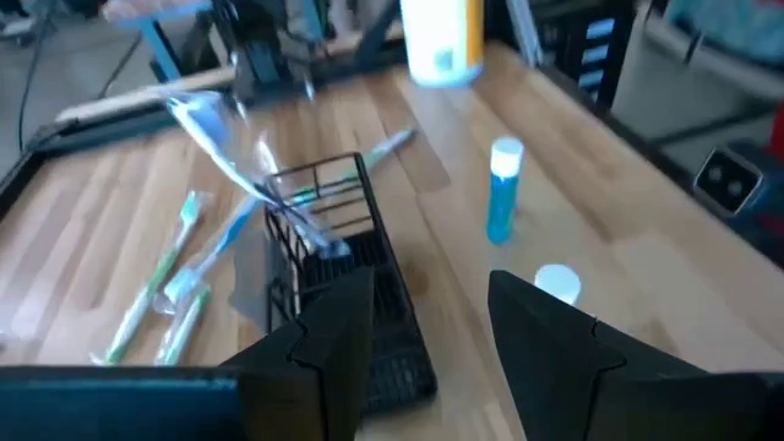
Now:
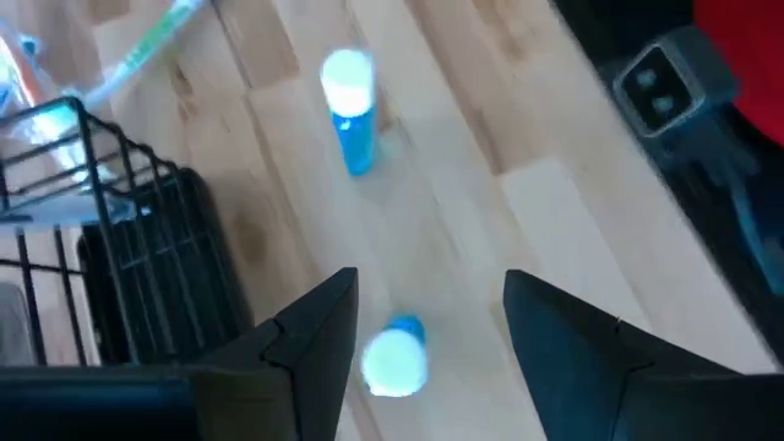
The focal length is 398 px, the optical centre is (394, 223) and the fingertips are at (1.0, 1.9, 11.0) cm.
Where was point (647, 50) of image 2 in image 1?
[711, 154]
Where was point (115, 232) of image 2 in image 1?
[324, 265]
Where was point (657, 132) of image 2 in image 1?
[735, 212]
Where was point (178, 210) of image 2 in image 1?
[370, 253]
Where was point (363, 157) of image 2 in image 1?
[504, 222]
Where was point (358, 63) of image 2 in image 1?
[511, 145]
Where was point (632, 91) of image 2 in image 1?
[707, 186]
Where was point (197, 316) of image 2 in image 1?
[378, 329]
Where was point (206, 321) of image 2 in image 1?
[382, 333]
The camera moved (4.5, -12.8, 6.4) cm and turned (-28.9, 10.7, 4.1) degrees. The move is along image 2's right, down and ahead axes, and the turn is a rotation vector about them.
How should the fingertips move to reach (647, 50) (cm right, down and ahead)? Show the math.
Same point in image 1: (711, 154)
Lens distortion: small
Corrected for the turn = (711, 154) rotated by (28.9, -10.7, -4.1) degrees = (651, -93)
Disparity in y = -93 - 50 = -143 px
Pixels from centre = -93 - 223 = -316 px
Depth = (focal length * move down - pixels from centre * move ahead) / disparity = (398 * (-12.8) - (-316) * 6.4) / (-143) = (-5094.4 - (-2022.4)) / (-143) = -3072 / (-143) = 21.5 cm
Right of the camera: about 13.8 cm
Down from the camera: about -9.5 cm
From the fingertips = (right, down, depth) - fingertips = (13.8, -9.5, 21.5) - (1.0, 1.9, 11.0) = (12.8, -11.4, 10.5) cm
If I closed now, would that point be between the fingertips? no
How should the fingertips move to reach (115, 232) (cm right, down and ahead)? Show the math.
Same point in image 1: (324, 265)
Lens distortion: small
Corrected for the turn = (324, 265) rotated by (28.9, -10.7, -4.1) degrees = (229, 60)
Disparity in y = 60 - 232 = -172 px
Pixels from centre = 60 - 223 = -163 px
Depth = (focal length * move down - pixels from centre * move ahead) / disparity = (398 * (-12.8) - (-163) * 6.4) / (-172) = (-5094.4 - (-1043.2)) / (-172) = -4051.2 / (-172) = 23.6 cm
Right of the camera: about -16.8 cm
Down from the camera: about 0.5 cm
From the fingertips = (right, down, depth) - fingertips = (-16.8, 0.5, 23.6) - (1.0, 1.9, 11.0) = (-17.8, -1.4, 12.6) cm
If I closed now, would that point be between the fingertips? no
